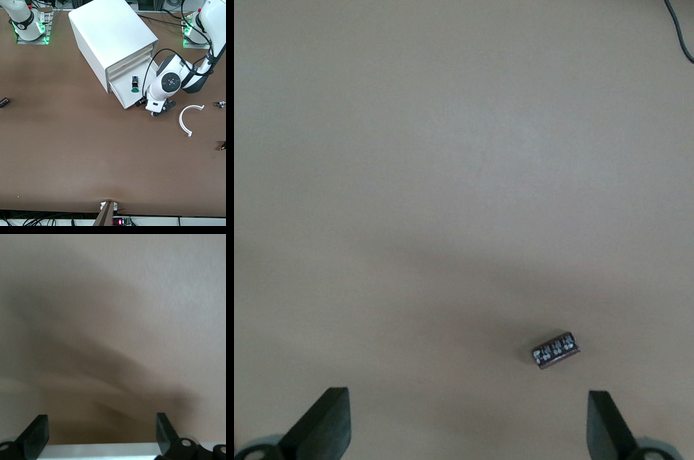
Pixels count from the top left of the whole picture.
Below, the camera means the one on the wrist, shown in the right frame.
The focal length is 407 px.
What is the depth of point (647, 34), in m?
0.523
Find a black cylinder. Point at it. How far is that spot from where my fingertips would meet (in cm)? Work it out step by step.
Where the fingertips would meet: pixel (472, 400), depth ≈ 16.4 cm
Black cylinder: pixel (555, 350), depth ≈ 56.1 cm
Forward = object depth − fingertip depth = 56.1 − 16.4 = 39.7 cm
Right of the fingertips ≈ 8.8 cm
Down from the fingertips ≈ 7.5 cm
Distance = √(forward² + right² + down²) = √(39.7² + 8.8² + 7.5²) = 41.3 cm
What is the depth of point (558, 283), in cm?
57.2
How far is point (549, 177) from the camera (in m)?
0.552
